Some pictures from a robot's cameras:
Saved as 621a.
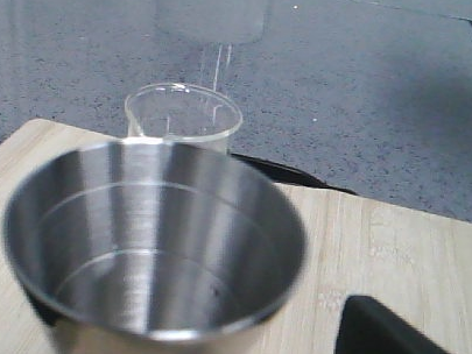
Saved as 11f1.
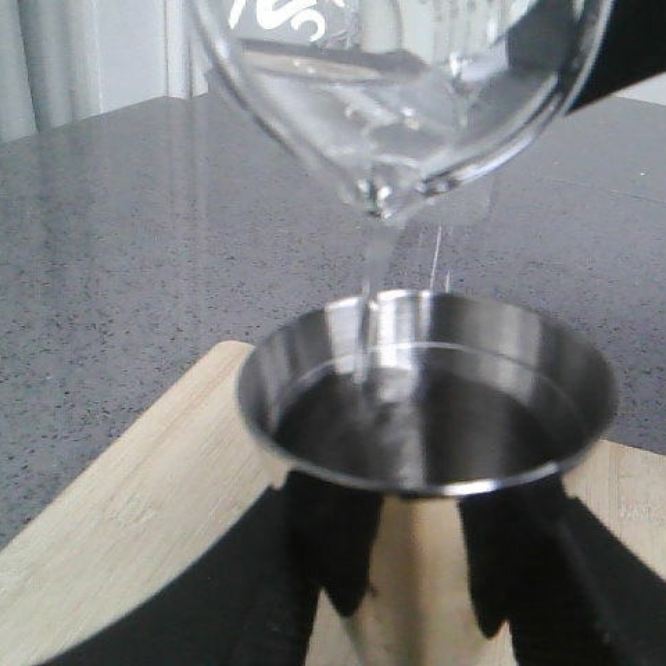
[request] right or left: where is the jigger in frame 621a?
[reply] left
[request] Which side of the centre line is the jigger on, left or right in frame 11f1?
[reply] right
